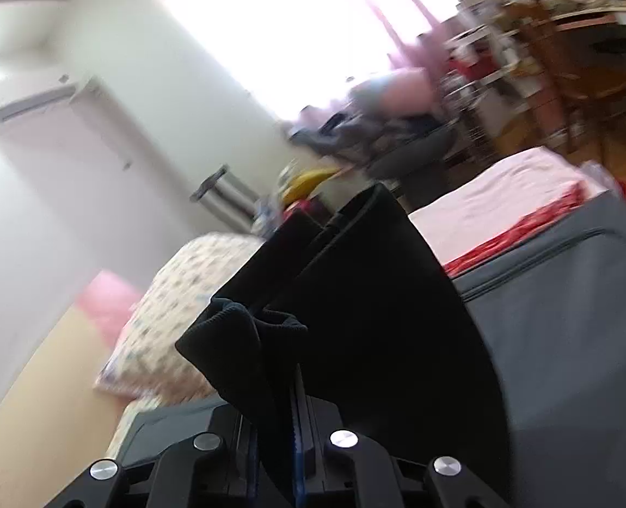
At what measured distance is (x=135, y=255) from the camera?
1.88m

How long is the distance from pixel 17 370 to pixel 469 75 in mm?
2675

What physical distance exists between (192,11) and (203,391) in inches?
92.51

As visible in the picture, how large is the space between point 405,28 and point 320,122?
2.951 ft

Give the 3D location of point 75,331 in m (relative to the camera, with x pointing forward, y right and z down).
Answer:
(1.211, -1.062, 0.327)

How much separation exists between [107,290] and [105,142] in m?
1.30

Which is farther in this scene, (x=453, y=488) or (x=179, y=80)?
(x=179, y=80)

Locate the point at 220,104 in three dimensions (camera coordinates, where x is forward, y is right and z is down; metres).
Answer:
(2.181, -0.631, -1.087)

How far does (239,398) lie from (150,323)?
3.392 ft

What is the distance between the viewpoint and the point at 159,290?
1.09 meters

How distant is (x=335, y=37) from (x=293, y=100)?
0.53 metres

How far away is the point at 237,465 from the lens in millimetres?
63

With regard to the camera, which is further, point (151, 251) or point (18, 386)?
point (151, 251)

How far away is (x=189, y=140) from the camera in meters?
2.33

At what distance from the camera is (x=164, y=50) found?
6.389 feet

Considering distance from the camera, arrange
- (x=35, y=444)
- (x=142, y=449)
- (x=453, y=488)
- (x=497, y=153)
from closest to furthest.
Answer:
(x=453, y=488) < (x=142, y=449) < (x=35, y=444) < (x=497, y=153)

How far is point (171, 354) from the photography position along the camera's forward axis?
883 mm

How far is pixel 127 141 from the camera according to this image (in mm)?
2281

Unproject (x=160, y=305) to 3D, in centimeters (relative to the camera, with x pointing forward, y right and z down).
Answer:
(101.9, -50.2, 16.3)

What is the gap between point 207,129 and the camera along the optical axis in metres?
2.29

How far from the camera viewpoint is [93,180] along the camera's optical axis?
1.83 metres

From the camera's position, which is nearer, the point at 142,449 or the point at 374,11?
the point at 142,449

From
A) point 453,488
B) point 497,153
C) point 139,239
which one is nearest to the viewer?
point 453,488
